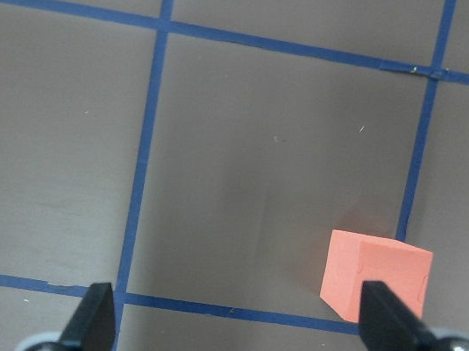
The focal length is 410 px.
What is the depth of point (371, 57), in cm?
35.9
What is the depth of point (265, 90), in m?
0.36
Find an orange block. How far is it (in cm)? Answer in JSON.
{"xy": [359, 258], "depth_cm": 30.8}
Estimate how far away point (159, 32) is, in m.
0.35
